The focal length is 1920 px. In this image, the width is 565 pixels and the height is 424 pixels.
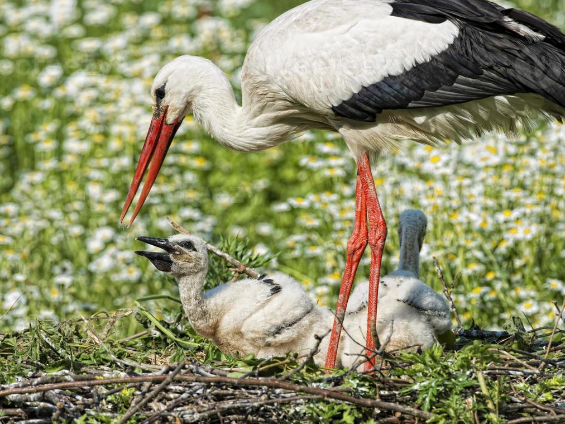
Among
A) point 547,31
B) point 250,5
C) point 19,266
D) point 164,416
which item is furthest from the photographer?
point 250,5

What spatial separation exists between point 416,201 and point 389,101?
12.7 feet

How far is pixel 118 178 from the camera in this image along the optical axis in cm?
1465

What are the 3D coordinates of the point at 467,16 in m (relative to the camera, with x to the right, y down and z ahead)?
(0.86, -0.91, 8.95)

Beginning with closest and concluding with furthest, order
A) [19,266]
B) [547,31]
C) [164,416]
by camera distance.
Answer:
1. [164,416]
2. [547,31]
3. [19,266]

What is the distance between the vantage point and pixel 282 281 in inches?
365

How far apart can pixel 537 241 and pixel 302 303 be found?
3045mm

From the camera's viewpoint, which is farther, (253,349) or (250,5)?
(250,5)

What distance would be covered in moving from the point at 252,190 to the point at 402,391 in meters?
8.24

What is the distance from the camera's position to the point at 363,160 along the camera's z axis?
9751 mm

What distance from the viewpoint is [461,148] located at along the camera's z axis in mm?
13150

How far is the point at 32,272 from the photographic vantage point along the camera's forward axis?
12.7 m

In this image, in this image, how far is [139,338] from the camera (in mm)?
9734

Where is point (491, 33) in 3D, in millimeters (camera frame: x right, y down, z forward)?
(967, -826, 8915)

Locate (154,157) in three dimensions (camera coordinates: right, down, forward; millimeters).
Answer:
(-705, -301, 10577)

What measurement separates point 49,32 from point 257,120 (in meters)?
8.66

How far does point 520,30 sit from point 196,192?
5.77 m

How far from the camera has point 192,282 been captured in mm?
8999

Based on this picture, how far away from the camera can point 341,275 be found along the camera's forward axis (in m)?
12.0

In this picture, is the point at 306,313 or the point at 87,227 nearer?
the point at 306,313

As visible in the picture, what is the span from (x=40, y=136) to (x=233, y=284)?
6111 mm

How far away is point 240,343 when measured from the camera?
29.8 ft
